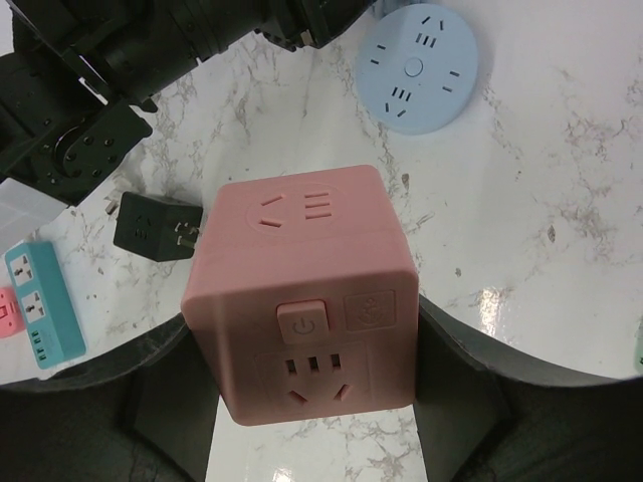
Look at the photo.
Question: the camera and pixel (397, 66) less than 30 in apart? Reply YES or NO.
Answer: YES.

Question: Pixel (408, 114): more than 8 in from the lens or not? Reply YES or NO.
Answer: YES.

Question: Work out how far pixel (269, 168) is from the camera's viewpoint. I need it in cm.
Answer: Approximately 40.5 cm.

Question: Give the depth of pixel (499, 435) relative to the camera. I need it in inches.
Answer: Approximately 2.6 in.

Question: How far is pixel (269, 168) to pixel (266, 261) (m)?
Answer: Approximately 0.314 m.

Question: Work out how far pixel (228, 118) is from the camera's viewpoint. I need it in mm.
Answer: Approximately 419 mm.

